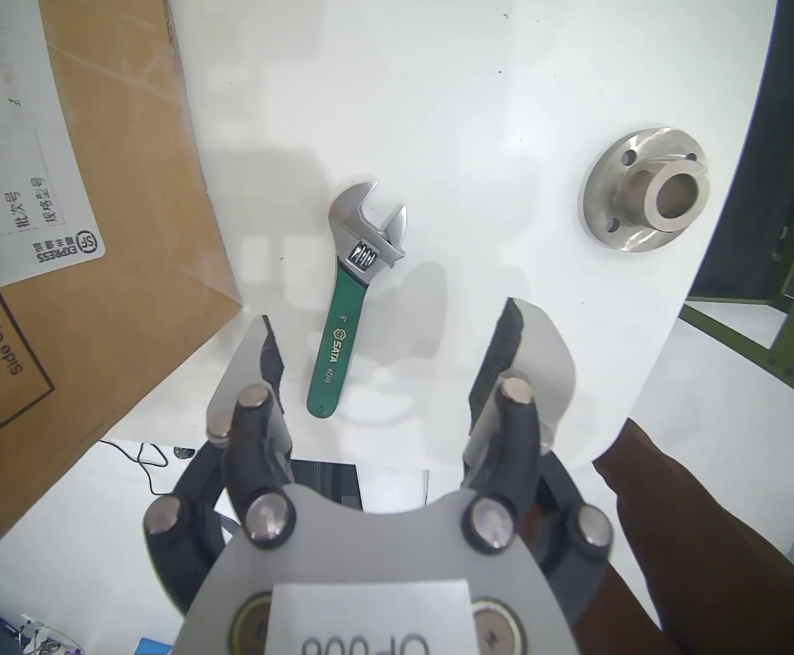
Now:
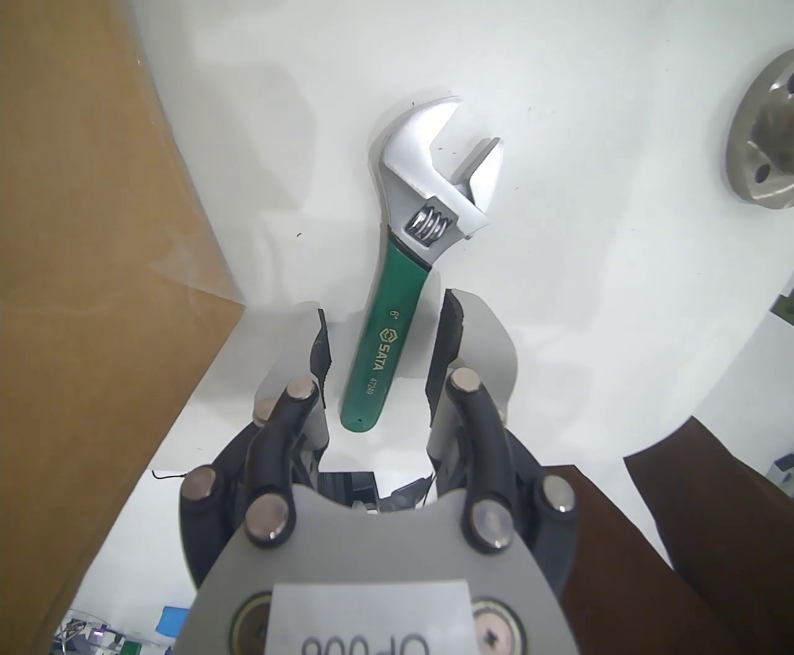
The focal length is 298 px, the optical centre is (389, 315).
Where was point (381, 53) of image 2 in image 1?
[332, 154]
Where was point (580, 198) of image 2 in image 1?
[469, 243]
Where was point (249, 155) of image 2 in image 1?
[253, 208]
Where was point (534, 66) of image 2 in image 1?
[426, 161]
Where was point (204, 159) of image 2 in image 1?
[225, 209]
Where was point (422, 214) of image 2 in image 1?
[358, 249]
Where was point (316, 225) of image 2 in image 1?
[292, 253]
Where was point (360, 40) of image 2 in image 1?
[320, 146]
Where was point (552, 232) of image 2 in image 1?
[453, 265]
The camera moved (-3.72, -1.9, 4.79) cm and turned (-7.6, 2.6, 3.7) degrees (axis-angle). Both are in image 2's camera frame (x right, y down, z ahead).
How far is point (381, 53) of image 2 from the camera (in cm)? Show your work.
In image 1: (332, 154)
Lens distortion: too large to triangulate
Estimated depth: about 8.2 cm
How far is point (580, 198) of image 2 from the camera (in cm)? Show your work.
In image 1: (469, 243)
Lens distortion: too large to triangulate
Estimated depth: about 10.4 cm
